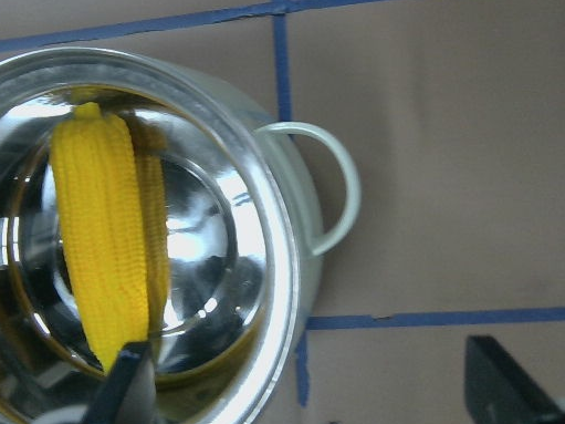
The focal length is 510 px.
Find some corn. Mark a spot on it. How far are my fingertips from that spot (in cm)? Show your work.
Where the fingertips would meet: pixel (306, 350), depth ≈ 16.0 cm
Corn: pixel (112, 246), depth ≈ 31.5 cm
Forward = object depth - fingertip depth = 31.5 - 16.0 = 15.5 cm
Right of the fingertips ≈ -10.7 cm
Down from the fingertips ≈ -0.8 cm
Straight-line distance = sqrt(forward^2 + right^2 + down^2) = sqrt(15.5^2 + (-10.7)^2 + (-0.8)^2) = 18.9 cm
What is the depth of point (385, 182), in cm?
37.4
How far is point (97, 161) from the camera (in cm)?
31.4
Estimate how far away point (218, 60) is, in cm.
38.9
